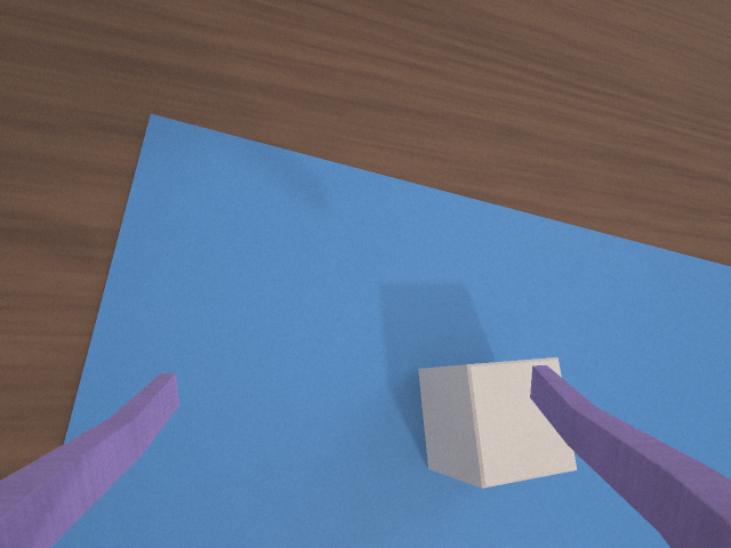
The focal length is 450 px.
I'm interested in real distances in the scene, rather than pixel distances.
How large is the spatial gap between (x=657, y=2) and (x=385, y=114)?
28.7cm

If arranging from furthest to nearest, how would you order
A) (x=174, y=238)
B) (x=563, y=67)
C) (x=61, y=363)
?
1. (x=563, y=67)
2. (x=174, y=238)
3. (x=61, y=363)

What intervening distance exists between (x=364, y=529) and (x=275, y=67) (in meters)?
0.228

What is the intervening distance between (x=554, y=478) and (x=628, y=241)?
157mm

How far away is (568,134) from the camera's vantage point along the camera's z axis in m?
0.299

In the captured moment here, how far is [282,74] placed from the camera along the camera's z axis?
23.8 cm

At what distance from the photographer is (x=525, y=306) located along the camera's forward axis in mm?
254

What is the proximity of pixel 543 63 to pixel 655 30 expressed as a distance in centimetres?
13.2

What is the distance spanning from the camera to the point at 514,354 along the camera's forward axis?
0.801 ft

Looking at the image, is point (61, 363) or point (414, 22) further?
point (414, 22)

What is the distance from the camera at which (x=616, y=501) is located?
0.801ft

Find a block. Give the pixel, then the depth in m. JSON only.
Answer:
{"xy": [490, 424], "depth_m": 0.178}

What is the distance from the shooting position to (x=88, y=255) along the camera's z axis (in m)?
0.188

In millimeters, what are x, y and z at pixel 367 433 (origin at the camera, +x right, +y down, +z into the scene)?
(1, 73, 208)

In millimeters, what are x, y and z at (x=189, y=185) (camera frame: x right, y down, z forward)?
(-80, -40, 206)

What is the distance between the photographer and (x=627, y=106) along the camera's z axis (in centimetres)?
32.6

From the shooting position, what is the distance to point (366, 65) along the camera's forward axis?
0.257 meters

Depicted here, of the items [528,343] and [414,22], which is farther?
[414,22]
